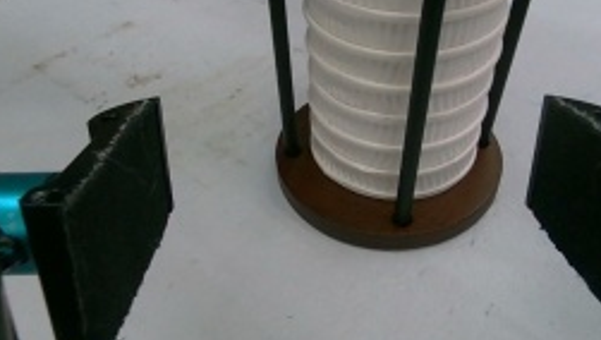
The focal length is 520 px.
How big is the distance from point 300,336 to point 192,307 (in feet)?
0.145

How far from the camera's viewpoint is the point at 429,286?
207 mm

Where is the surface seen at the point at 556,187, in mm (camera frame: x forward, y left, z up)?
(101, -50, -4)

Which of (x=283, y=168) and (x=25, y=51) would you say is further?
(x=25, y=51)

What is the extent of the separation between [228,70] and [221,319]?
0.172 meters

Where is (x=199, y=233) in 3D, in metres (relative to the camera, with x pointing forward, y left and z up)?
(0.232, 0.044, -0.028)

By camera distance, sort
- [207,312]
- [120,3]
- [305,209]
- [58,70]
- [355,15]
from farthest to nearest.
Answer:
[120,3]
[58,70]
[305,209]
[207,312]
[355,15]

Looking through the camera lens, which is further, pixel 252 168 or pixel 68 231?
pixel 252 168

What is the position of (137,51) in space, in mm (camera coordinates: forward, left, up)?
(346, 108, 79)

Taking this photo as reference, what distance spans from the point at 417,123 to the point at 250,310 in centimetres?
9.6

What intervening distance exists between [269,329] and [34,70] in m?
0.244

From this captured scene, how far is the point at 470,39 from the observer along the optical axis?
0.175 metres

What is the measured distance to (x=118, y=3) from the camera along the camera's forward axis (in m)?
0.398

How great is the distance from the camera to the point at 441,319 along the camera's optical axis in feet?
0.642

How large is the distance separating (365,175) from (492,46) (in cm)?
7.1

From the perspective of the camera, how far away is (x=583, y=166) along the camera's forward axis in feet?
0.303

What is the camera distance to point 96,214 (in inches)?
3.09

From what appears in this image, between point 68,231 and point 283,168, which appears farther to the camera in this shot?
point 283,168

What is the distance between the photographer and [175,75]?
0.322 m

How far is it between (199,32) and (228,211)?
0.559 ft

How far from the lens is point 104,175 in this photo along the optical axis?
0.081 m

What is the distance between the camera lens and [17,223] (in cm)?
7.8

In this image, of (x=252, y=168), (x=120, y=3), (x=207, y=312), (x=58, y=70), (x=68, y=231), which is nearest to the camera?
(x=68, y=231)
